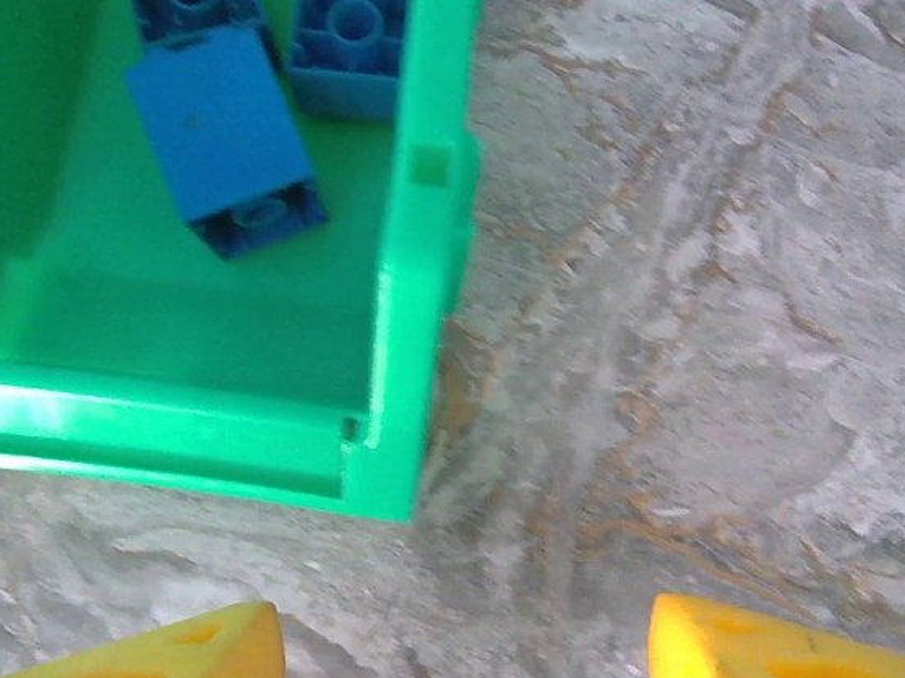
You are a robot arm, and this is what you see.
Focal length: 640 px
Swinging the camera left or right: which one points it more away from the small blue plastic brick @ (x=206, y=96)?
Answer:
right
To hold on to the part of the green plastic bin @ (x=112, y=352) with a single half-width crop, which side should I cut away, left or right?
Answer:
right
